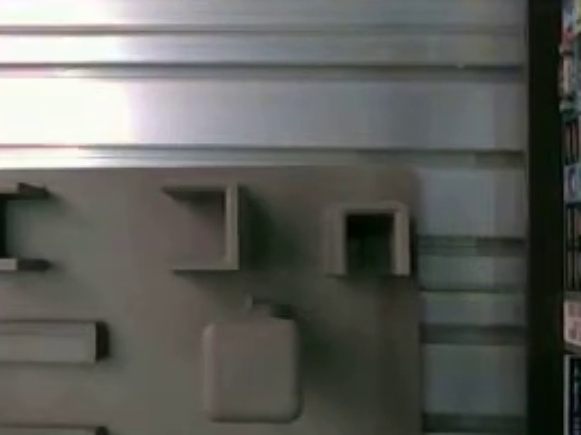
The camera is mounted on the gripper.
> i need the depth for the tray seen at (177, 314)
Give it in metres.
Roughly 0.389 m from the viewpoint.
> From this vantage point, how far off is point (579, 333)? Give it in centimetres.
It's about 35.6 cm away.
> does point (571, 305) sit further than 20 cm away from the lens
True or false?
True
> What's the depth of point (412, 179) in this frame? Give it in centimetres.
It's about 39.5 cm away.
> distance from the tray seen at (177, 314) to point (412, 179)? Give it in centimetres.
It's about 12.2 cm.
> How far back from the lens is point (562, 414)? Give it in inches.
It's 14.7 in away.
